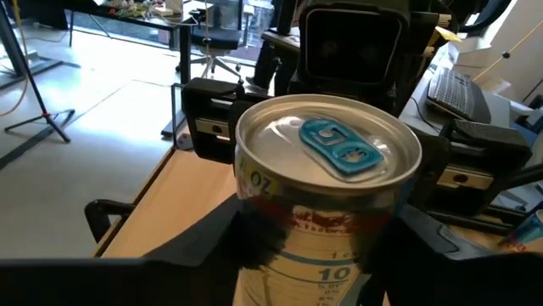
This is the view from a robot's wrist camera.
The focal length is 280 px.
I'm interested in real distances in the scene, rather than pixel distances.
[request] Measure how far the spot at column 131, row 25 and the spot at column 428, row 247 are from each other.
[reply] 3.96 m.
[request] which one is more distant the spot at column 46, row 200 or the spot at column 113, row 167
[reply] The spot at column 113, row 167.
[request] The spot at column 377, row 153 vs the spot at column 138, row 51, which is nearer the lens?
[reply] The spot at column 377, row 153.
